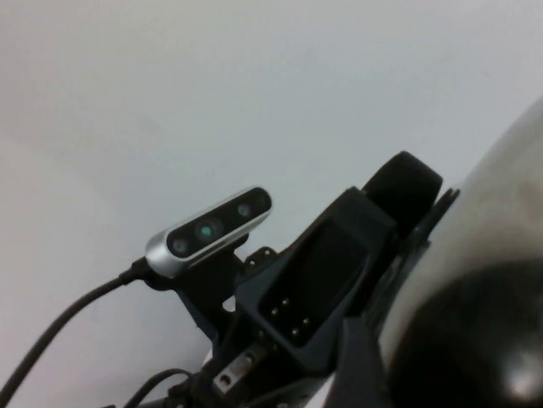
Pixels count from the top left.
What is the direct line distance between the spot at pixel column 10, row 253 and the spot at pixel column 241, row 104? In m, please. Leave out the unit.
0.319
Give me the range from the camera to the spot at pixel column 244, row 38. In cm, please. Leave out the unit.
56.3
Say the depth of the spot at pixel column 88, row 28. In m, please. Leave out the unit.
0.567
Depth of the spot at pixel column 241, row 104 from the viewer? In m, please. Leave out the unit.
0.583
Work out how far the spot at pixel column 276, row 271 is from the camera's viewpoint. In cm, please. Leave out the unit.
18.7
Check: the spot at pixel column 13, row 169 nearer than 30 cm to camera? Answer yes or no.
no
